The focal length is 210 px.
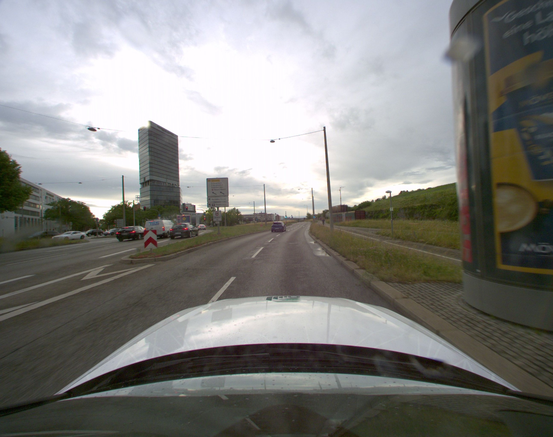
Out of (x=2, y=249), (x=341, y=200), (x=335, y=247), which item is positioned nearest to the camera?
(x=335, y=247)

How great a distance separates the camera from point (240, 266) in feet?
22.0

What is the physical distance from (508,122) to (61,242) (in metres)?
32.1

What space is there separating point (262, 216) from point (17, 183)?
54.3 metres

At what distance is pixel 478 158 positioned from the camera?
115 inches

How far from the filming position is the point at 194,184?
19.7 meters

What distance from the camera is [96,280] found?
5.32 meters

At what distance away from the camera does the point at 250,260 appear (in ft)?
24.5

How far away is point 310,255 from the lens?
27.8 ft

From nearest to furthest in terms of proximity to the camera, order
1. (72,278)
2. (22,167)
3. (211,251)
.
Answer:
(72,278) → (211,251) → (22,167)

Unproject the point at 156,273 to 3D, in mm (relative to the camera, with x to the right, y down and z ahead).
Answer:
(-3507, 1568, 5863)

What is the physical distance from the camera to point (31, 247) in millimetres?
17856

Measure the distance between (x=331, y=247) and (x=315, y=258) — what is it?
2183 mm

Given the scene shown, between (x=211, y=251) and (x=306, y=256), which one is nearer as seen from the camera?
(x=306, y=256)

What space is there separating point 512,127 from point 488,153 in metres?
0.35

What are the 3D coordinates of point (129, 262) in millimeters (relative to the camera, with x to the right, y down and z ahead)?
(-5462, 1639, 7508)

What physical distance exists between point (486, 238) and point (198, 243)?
11953mm

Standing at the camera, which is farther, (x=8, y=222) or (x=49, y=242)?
(x=8, y=222)

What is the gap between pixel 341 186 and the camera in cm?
6664

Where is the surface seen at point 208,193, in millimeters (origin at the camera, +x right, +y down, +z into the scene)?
(-7029, -2344, 20244)

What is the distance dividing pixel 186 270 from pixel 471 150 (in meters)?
6.86

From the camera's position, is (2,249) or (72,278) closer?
(72,278)

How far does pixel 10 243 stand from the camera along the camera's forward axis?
16828 mm
